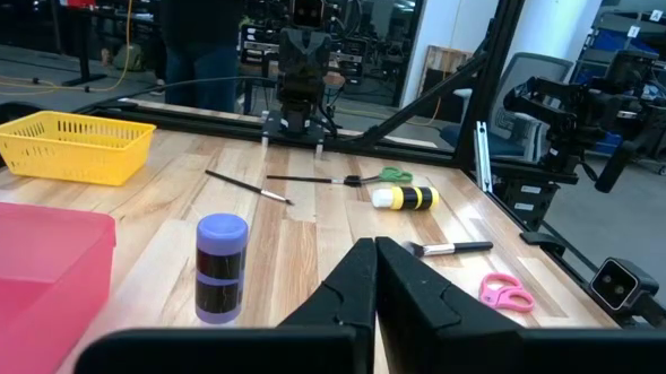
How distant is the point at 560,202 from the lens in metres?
3.100

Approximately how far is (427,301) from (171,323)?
28.4cm

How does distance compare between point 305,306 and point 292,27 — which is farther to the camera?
point 292,27

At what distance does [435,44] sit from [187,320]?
5103 millimetres

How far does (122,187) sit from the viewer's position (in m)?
0.483

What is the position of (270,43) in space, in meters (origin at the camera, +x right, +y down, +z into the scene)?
(-0.097, -0.224, 0.576)

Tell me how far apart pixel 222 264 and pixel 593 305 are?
1.336 ft

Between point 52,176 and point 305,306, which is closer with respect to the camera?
point 305,306

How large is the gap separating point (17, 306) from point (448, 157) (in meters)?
0.721

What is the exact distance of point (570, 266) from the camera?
48.1 centimetres

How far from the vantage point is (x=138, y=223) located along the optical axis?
0.413 metres

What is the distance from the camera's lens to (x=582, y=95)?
73.0 centimetres

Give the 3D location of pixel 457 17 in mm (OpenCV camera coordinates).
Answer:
(1577, -2148, 4591)

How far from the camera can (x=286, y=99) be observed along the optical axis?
70.9cm

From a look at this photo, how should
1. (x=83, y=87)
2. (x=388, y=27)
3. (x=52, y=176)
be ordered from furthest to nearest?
(x=388, y=27)
(x=83, y=87)
(x=52, y=176)

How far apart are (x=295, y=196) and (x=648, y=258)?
2935 mm

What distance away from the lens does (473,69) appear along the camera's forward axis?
700mm

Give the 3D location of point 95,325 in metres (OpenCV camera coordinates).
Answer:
(-0.180, 0.105, 0.279)

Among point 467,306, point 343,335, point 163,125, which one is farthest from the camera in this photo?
point 163,125

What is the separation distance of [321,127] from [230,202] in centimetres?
33.6

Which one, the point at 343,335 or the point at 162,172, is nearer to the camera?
the point at 343,335

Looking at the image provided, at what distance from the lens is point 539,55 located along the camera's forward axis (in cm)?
246.7

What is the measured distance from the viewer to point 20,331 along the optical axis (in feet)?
0.647
